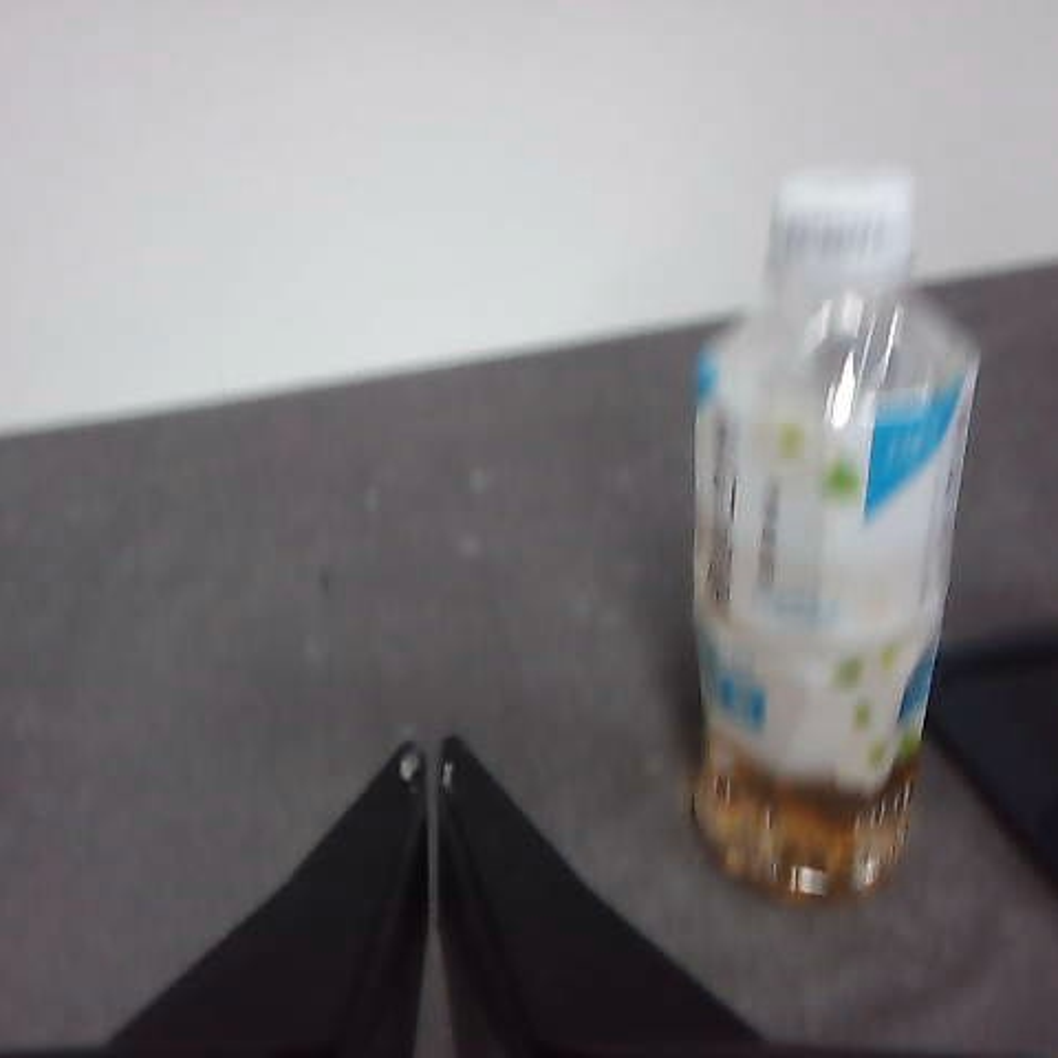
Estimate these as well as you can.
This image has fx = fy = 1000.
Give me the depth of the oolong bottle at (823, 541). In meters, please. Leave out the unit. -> 0.229
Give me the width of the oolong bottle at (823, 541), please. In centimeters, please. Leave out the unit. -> 6.1
